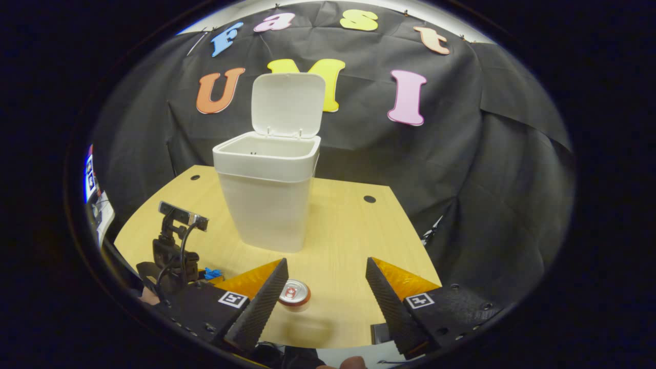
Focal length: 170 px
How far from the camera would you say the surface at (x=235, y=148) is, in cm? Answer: It's 31.5 cm away.
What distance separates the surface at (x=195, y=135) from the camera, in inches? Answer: It's about 25.5 in away.
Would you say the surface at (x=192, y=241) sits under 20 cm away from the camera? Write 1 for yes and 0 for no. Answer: 0
